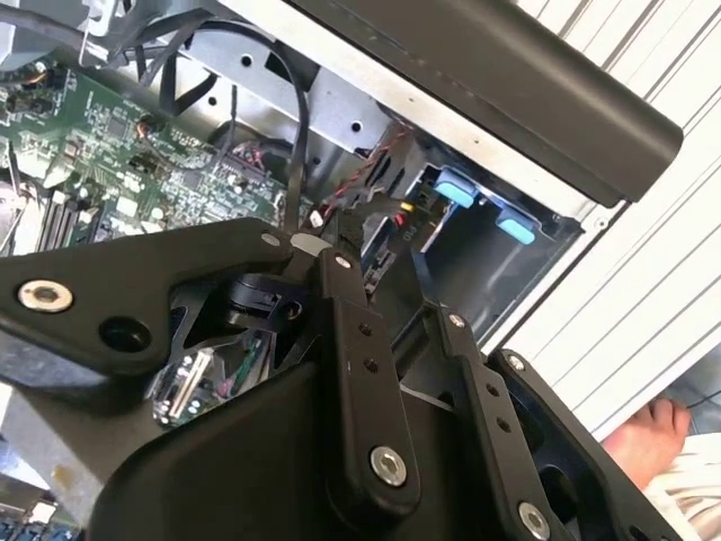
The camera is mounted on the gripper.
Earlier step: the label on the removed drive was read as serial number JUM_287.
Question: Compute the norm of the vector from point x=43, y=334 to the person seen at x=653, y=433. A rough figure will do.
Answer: 738 mm

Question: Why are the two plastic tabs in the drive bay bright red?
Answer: They aren't red; they're light blue.

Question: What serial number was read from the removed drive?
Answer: JUM_287

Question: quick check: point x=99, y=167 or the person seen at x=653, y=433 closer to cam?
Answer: point x=99, y=167

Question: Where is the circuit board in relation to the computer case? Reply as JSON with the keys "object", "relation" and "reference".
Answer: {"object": "circuit board", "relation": "in", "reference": "computer case"}

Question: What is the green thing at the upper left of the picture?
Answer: It is a green circuit board inside an open computer case.

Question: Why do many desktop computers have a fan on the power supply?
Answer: The fan moves air through the power supply to carry away heat so it doesn't overheat.

